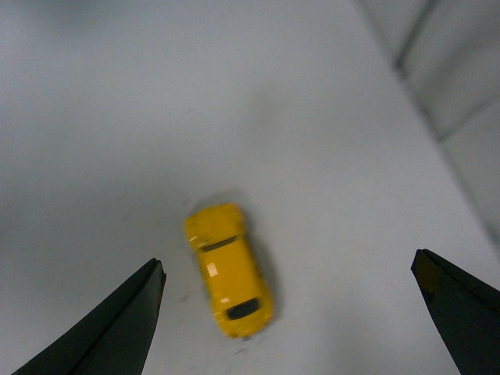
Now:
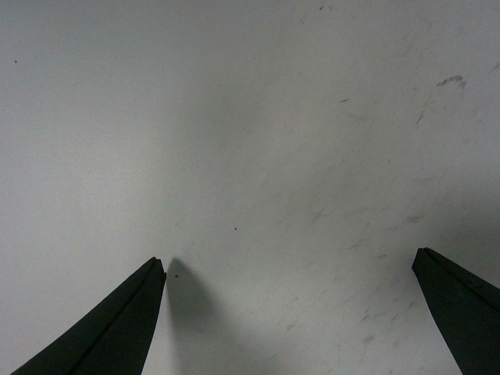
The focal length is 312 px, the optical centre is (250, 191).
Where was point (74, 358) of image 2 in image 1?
on the gripper
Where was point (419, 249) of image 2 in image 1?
on the gripper
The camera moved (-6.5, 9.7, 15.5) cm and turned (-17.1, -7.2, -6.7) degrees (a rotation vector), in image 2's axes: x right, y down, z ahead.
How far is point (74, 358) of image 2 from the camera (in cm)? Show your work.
Same point in image 1: it moves with the camera, so can't triangulate
Depth ≈ 6.0 cm
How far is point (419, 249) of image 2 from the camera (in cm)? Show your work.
Same point in image 1: it moves with the camera, so can't triangulate
Depth ≈ 9.7 cm
